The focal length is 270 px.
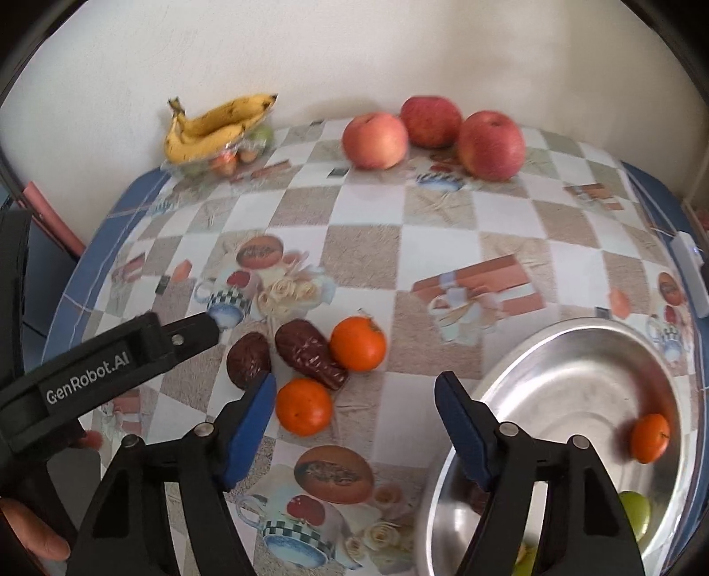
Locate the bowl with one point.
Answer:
[650,437]

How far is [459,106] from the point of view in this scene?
11.46 inches

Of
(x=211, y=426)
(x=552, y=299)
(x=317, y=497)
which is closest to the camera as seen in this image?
(x=211, y=426)

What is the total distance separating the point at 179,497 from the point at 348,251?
24.9cm

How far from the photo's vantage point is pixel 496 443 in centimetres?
6.6

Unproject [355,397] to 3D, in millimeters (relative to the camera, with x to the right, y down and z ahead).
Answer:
(1, 59, 167)

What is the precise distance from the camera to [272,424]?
166 mm

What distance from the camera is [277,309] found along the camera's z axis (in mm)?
207

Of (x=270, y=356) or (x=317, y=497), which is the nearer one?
(x=317, y=497)

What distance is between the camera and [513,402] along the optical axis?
139mm

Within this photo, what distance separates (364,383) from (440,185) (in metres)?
0.194

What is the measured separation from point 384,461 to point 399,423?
2.6 cm

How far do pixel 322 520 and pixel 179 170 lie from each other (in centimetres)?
47.2

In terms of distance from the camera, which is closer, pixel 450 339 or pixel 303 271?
pixel 450 339

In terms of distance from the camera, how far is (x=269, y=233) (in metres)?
0.244

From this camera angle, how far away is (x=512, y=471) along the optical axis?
5.2cm

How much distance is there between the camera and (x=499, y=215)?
8.06 inches

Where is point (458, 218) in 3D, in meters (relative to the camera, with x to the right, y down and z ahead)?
(0.089, -0.072, 0.209)
